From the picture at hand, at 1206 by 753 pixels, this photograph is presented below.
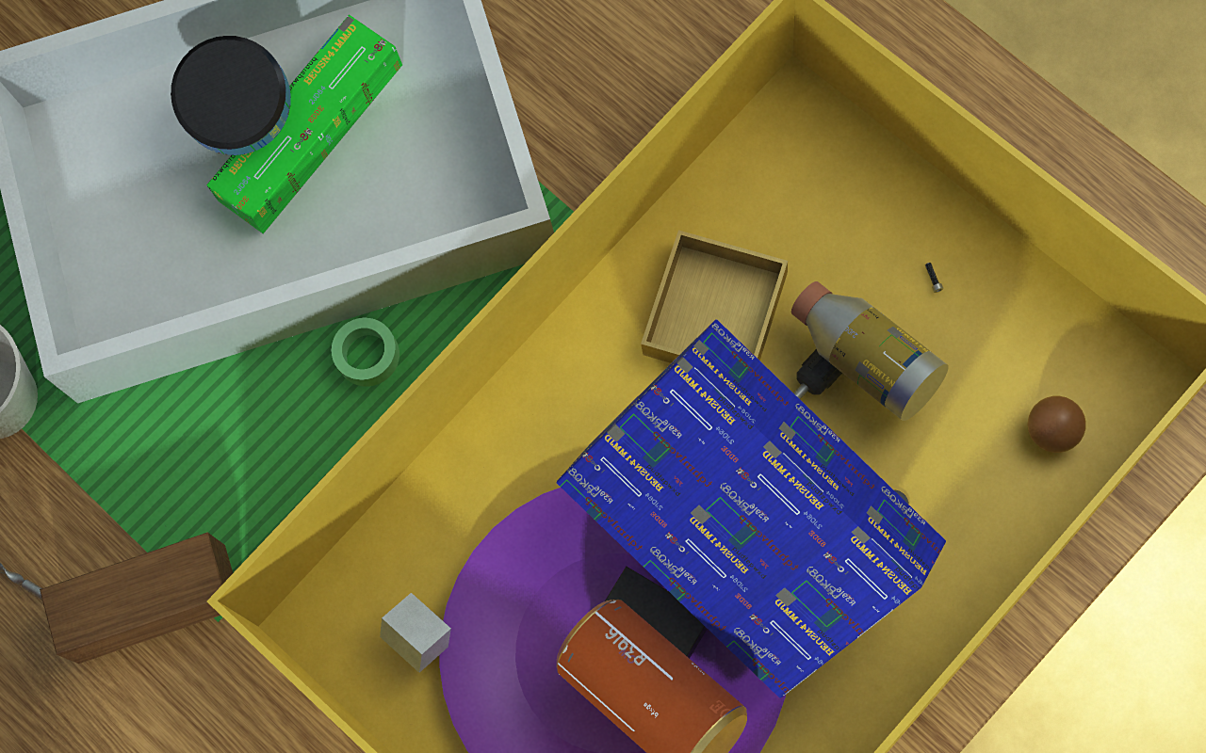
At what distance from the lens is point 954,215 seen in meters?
1.520

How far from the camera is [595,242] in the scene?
1.489 metres

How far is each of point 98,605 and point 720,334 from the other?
19.04 inches

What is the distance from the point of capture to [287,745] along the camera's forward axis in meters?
1.454

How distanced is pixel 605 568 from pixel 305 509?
0.225 meters

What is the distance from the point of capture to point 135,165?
157.7 cm

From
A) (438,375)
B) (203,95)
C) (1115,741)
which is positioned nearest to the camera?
(438,375)

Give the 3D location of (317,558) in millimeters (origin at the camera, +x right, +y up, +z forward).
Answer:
(-207, -132, 1477)

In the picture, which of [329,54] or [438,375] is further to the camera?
[329,54]

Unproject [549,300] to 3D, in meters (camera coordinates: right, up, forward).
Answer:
(-0.039, 0.056, 1.497)

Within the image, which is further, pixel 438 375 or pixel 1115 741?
pixel 1115 741

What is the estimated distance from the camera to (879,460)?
58.05 inches

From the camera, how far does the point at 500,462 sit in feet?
4.904

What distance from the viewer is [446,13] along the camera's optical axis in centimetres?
159.2

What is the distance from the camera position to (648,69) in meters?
1.573

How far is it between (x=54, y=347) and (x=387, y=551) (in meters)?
0.281

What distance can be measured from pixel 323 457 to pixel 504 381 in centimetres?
14.5
